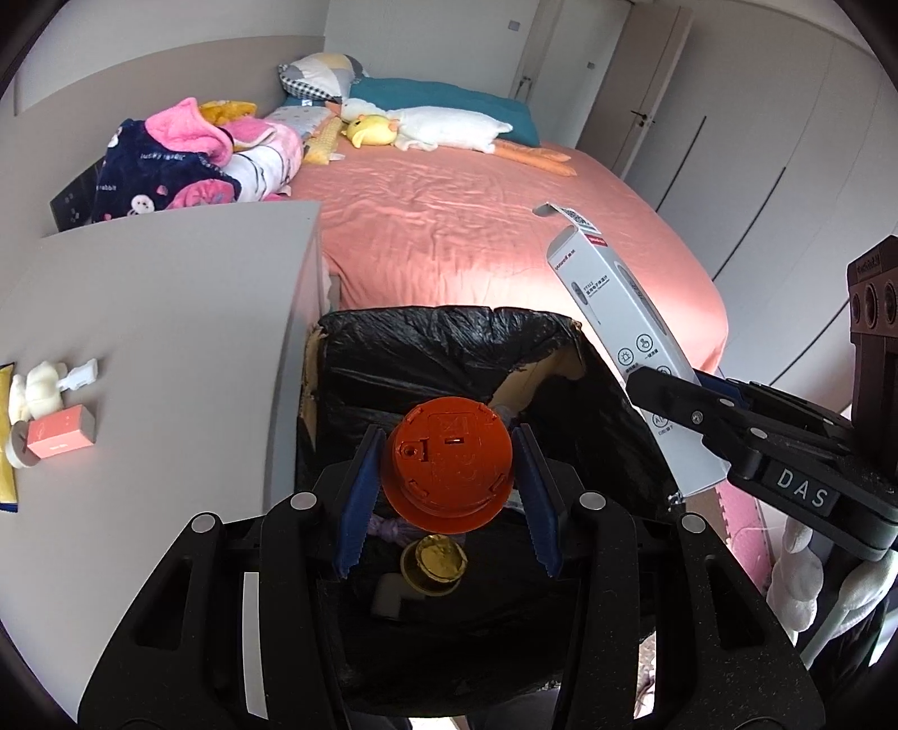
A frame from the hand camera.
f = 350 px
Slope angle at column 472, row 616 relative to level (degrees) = 1
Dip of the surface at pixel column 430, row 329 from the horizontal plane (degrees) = 54
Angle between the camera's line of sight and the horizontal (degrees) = 51
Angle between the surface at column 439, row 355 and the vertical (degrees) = 8
